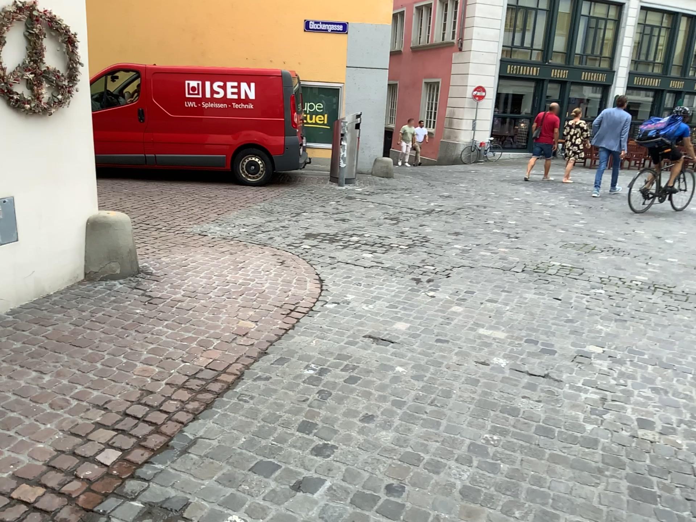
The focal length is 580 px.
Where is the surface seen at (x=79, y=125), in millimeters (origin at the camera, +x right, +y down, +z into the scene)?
(-1892, -978, 4148)

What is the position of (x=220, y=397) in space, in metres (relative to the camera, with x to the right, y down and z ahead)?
(-0.62, 0.69, 2.94)

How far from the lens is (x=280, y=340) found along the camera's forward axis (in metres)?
3.65

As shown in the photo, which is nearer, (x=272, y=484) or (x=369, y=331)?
(x=272, y=484)

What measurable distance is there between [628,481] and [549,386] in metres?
0.79

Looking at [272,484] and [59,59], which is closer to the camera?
[272,484]

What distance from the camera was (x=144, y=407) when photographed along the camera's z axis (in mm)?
2779

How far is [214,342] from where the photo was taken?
11.6 feet

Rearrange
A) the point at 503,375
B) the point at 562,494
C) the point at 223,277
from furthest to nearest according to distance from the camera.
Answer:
the point at 223,277 → the point at 503,375 → the point at 562,494

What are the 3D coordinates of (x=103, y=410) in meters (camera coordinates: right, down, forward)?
(-1.13, 0.71, 2.73)

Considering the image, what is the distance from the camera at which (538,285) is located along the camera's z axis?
190 inches

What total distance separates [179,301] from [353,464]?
7.15ft

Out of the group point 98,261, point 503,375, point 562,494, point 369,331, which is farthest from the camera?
point 98,261

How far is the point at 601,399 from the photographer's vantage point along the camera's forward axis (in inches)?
117

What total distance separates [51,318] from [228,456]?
1907 millimetres

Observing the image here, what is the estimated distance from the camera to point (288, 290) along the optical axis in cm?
454

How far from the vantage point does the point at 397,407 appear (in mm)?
2848

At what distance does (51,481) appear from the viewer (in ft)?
7.35

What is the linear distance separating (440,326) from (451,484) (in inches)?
66.9

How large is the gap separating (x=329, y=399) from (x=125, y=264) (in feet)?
7.69

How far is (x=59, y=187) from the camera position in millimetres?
4043

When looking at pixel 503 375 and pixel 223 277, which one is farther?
pixel 223 277

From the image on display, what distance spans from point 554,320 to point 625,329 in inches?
18.2
